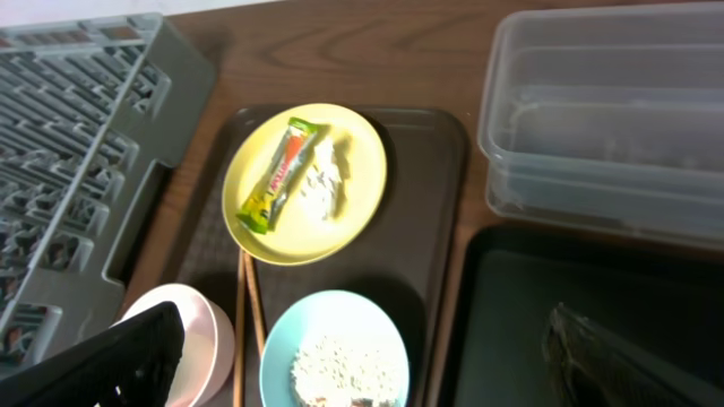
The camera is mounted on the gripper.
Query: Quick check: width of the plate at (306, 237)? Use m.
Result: The plate at (306, 237): about 0.184 metres.
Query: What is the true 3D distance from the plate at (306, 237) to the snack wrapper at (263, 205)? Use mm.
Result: It comes to 63 millimetres.
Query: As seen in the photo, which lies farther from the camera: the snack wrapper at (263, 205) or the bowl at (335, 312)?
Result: That's the snack wrapper.
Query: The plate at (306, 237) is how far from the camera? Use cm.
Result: Maybe 37.3 centimetres.
